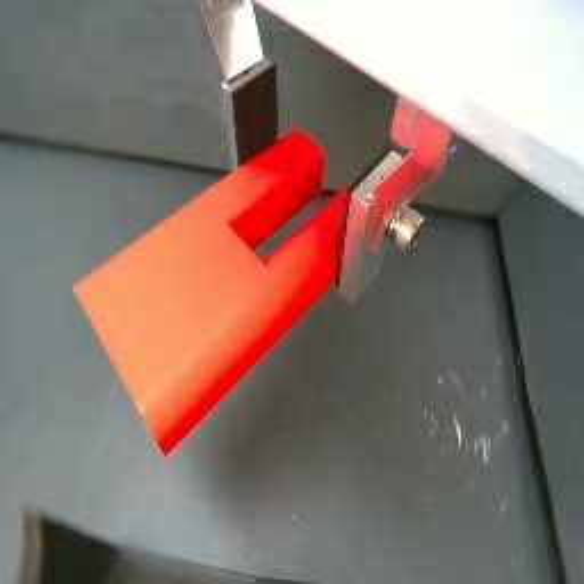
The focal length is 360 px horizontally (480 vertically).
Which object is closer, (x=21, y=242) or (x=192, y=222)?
(x=192, y=222)

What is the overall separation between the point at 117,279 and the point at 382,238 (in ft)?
0.275

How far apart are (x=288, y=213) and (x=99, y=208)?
0.202 metres

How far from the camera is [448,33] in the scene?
0.202 feet

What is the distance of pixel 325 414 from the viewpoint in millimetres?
213

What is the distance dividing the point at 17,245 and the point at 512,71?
31.4 centimetres

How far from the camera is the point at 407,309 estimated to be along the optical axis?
24.6 cm

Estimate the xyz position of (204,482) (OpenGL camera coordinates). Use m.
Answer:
(-0.045, -0.079, -0.196)

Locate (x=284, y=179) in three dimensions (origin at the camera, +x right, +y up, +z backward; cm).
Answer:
(0.0, 3.3, -13.8)

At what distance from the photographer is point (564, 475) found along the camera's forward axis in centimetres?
18.4

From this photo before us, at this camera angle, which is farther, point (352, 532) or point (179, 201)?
point (179, 201)

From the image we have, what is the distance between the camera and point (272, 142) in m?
0.148

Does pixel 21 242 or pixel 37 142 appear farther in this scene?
pixel 37 142

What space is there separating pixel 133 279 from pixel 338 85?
0.694 ft

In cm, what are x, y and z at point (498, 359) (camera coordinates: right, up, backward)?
(13.9, -3.3, -23.1)

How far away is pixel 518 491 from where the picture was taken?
19.6 centimetres

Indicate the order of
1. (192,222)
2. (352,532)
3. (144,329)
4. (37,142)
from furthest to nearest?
(37,142) > (352,532) > (192,222) > (144,329)

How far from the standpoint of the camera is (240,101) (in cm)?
12.8

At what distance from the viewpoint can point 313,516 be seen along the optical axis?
189mm

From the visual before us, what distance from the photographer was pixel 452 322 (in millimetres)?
242

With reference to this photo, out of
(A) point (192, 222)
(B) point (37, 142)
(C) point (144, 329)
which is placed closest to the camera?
(C) point (144, 329)

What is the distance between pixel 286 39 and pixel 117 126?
5.82 inches

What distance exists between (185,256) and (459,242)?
0.751 ft
